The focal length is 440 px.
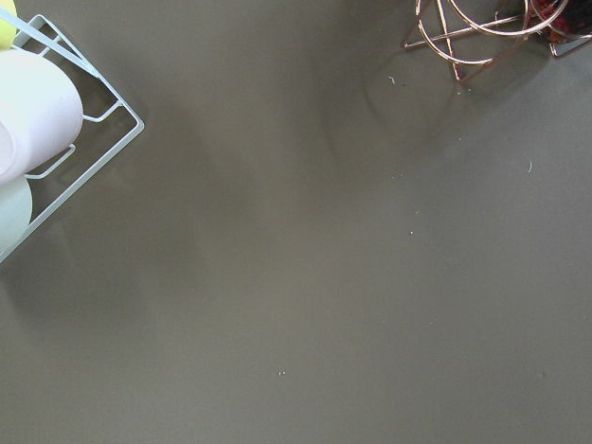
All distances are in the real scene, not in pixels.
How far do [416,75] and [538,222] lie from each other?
0.173 m

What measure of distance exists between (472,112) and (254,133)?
196 mm

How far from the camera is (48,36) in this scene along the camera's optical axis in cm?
38.9

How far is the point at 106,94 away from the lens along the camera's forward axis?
0.394m

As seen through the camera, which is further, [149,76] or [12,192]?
[149,76]

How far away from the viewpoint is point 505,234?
0.401 meters

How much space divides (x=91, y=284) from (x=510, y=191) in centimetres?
39.0

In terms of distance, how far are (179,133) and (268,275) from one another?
151mm

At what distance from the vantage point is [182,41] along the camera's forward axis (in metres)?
0.393

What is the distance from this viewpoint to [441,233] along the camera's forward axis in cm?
40.0

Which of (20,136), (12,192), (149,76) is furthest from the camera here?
(149,76)

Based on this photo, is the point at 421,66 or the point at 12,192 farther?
the point at 421,66

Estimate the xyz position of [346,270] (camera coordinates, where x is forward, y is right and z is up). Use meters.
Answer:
(0.402, 0.046, -0.044)

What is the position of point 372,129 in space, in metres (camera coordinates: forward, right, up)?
(0.397, 0.069, 0.083)

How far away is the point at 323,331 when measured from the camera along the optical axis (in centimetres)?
40.4

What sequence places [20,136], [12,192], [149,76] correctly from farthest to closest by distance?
[149,76] > [12,192] > [20,136]

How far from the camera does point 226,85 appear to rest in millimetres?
395

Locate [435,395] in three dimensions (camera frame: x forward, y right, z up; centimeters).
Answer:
(40.7, 12.9, -16.1)

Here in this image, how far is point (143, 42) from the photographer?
0.393m

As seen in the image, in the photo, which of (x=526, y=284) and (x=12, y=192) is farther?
(x=526, y=284)

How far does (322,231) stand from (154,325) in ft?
0.578

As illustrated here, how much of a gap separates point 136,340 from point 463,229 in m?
0.315

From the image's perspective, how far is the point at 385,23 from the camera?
0.393 m
